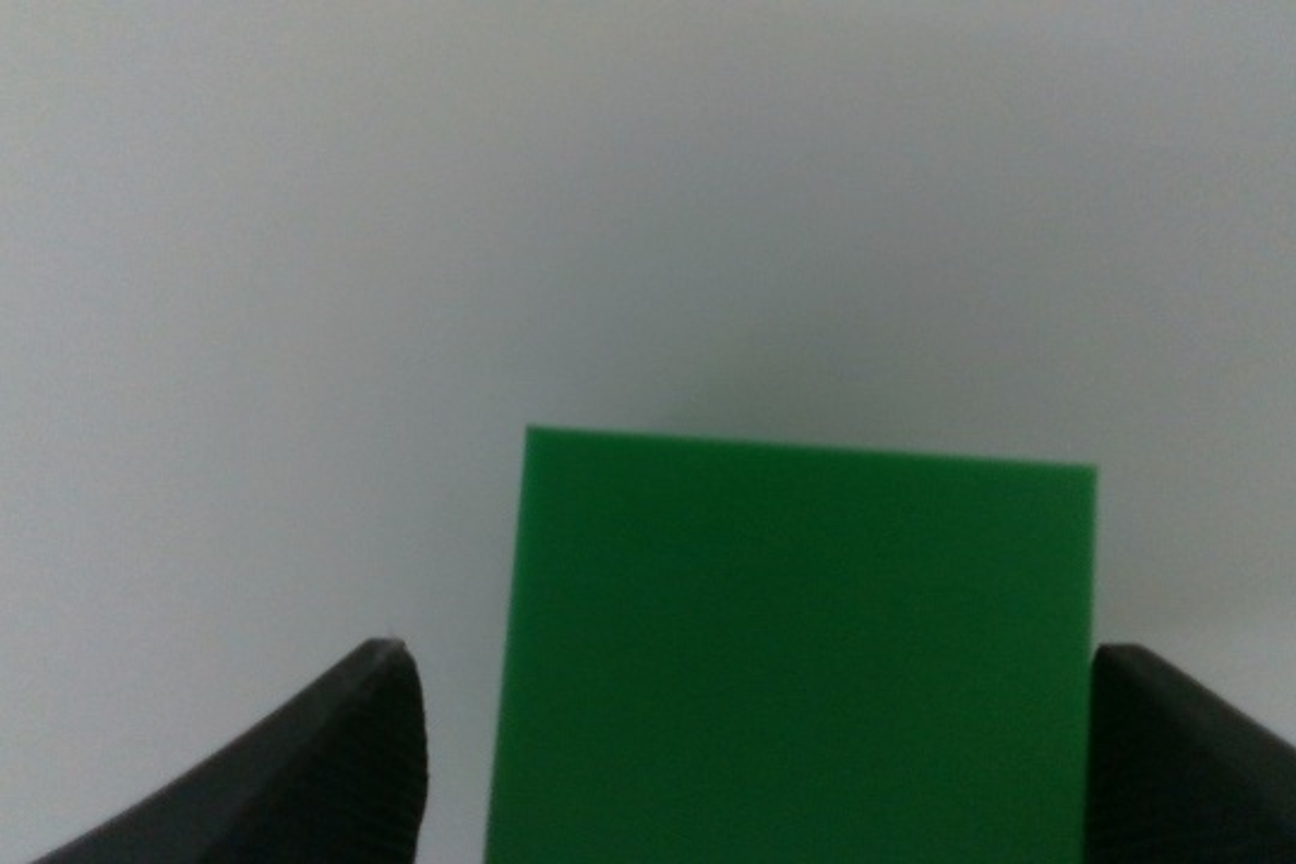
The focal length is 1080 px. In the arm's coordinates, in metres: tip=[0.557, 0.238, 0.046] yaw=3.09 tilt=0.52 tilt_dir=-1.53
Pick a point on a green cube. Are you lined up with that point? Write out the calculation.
Green cube: at (802, 649)
Going straight down, the gripper lands at: (752, 719)
Error right in the image ~ 0.005 m
Error up in the image ~ 0.008 m
Image right, in the arm's axes = (cos(yaw), sin(yaw)) = (cos(3.09), sin(3.09)) = (-0.999, 0.052)
Image up, in the arm's axes = (-sin(yaw), cos(yaw)) = (-0.052, -0.999)
Move = error right * image right + error up * image up = 0.005 * (-0.999, 0.052) + 0.008 * (-0.052, -0.999) = (-0.005, -0.008) m
Goal = tip + move = (0.557, 0.238) + (-0.005, -0.008) = (0.552, 0.230) m
Distance to move = sqrt((-0.005)**2 + (-0.008)**2) = 0.009 m
Lined up (within 0.02 m)? 0.009 < 0.02, so yes
